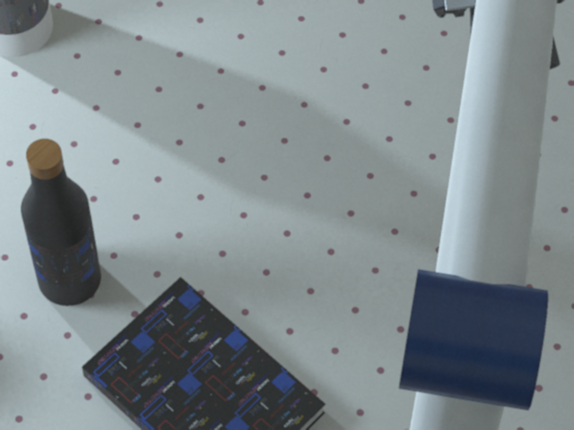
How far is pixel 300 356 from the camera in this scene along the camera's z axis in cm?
172.5

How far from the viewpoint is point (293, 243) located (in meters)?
1.781

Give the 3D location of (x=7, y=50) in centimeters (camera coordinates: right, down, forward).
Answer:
(-27.9, -16.4, 186.8)

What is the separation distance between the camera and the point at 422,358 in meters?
1.062

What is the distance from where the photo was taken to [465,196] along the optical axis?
1135 millimetres

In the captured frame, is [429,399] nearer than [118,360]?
Yes

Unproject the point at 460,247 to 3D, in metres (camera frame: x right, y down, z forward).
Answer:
(0.103, 0.019, 1.107)

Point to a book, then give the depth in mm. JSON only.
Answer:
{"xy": [197, 372], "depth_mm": 1693}

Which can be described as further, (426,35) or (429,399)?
(426,35)

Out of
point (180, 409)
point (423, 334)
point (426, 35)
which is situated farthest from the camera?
point (426, 35)

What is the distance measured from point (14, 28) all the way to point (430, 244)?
0.459 meters

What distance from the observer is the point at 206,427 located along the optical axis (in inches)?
65.64

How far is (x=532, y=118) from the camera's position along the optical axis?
46.58 inches

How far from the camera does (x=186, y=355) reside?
5.580 feet

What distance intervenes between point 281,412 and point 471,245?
1.977 feet

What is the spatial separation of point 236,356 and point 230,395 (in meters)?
0.039

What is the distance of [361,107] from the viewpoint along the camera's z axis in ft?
6.082

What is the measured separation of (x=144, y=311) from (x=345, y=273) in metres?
0.194
